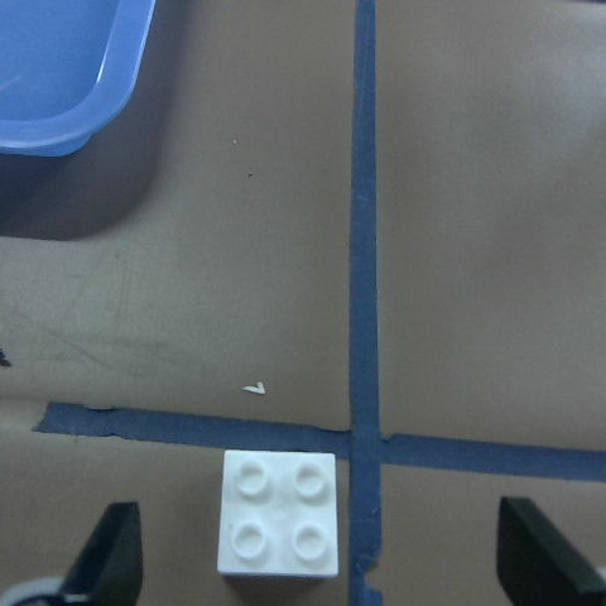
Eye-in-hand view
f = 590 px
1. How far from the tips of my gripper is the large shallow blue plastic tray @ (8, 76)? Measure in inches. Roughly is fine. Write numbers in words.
nine inches
